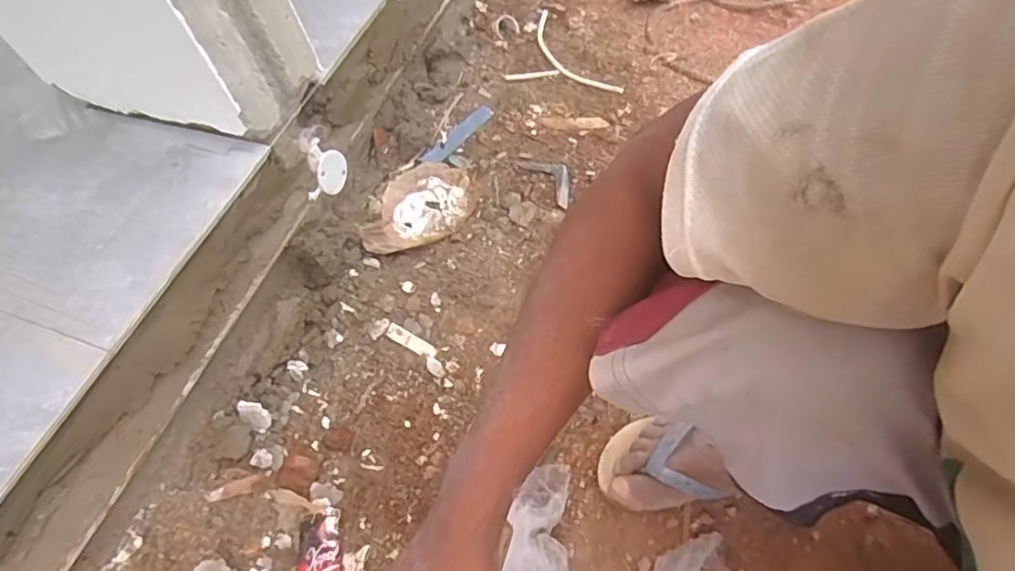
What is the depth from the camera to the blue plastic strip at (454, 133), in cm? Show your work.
Edges: (427, 162), (490, 107)
True span across the view ≈ 13.6 cm
Apparent span = √((490 − 427)² + (162 − 107)²) = 84 px
Focal length ≈ 600 px
Depth = focal length × true span / apparent span = 600 × 13.6 / 84 = 97.1 cm
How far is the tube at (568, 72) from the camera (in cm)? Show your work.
Edges: (541, 11), (621, 94)
True span across the view ≈ 20.6 cm
Apparent span = √((621 − 541)² + (94 − 11)²) = 115 px
Depth = focal length × true span / apparent span = 600 × 20.6 / 115 = 107.5 cm
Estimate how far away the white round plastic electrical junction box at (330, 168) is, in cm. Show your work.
Edges: (313, 138), (315, 199)
True span across the view ≈ 8.7 cm
Apparent span = √((315 − 313)² + (199 − 138)²) = 61 px
Depth = focal length × true span / apparent span = 600 × 8.7 / 61 = 85.6 cm
